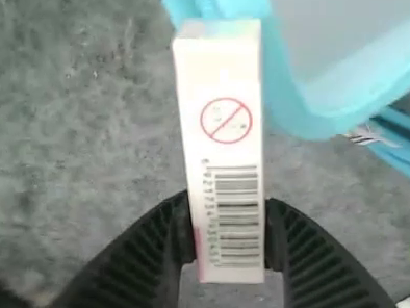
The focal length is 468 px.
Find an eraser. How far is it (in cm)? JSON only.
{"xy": [219, 93], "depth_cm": 10.0}
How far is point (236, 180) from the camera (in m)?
0.112
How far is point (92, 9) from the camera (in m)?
0.198
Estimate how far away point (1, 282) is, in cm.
24.4
